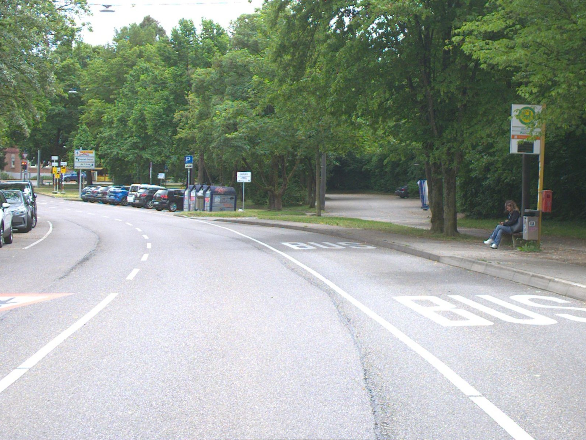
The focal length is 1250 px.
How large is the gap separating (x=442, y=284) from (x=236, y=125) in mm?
45756

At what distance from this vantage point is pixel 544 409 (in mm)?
8754

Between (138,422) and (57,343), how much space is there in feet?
13.8

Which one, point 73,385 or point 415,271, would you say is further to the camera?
point 415,271

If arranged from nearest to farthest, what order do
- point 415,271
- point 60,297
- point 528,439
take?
point 528,439 < point 60,297 < point 415,271

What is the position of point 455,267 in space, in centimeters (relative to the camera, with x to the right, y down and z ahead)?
(307, 89, 2369)

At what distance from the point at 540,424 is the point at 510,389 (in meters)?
1.48

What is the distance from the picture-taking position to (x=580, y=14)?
24.4m

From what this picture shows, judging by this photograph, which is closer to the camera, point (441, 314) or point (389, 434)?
point (389, 434)

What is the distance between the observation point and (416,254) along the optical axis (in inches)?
1108

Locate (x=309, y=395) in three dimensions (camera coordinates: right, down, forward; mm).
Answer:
(121, 1299, 9363)

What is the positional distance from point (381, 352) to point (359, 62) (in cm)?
2744

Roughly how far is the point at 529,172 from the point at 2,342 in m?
37.6

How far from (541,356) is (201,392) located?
3611mm

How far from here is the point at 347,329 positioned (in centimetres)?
1370

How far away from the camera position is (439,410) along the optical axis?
8.71 metres

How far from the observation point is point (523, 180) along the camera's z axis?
182 ft

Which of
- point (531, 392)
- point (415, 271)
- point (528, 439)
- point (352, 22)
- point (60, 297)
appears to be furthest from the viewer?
point (352, 22)

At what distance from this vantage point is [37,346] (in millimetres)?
12173

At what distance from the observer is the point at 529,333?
13.3 m

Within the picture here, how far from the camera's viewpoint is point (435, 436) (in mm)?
7939

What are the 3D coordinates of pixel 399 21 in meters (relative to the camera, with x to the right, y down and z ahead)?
(3.04, -5.65, 35.98)

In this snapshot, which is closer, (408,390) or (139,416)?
(139,416)
